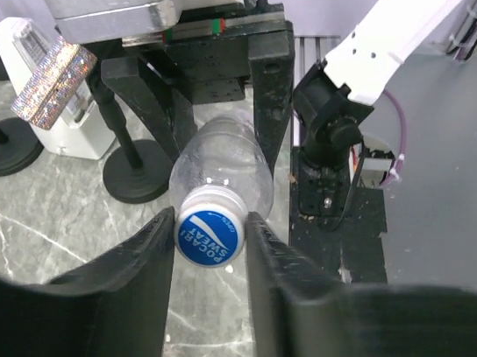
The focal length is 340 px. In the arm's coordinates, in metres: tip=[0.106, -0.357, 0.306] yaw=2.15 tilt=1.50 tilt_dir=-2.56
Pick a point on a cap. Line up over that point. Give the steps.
Cap: pixel (210, 235)
Where the gripper would land: (212, 218)
Error right in the picture ≈ 0.000 m
Error up in the picture ≈ -0.012 m
Picture right, in the arm's axes = (cos(yaw), sin(yaw)) = (cos(2.15), sin(2.15)) = (-0.547, 0.837)
Picture up, in the arm's axes = (-sin(yaw), cos(yaw)) = (-0.837, -0.547)
Move = error right × picture right + error up × picture up = 0.000 × (-0.547, 0.837) + (-0.012) × (-0.837, -0.547) = (0.010, 0.007) m
Target = tip + move = (0.106, -0.357) + (0.010, 0.007) = (0.116, -0.350) m
Length of the move = √(0.010² + 0.007²) = 0.012 m
Lined up to begin with (within 0.02 m)? 0.012 < 0.02, so yes
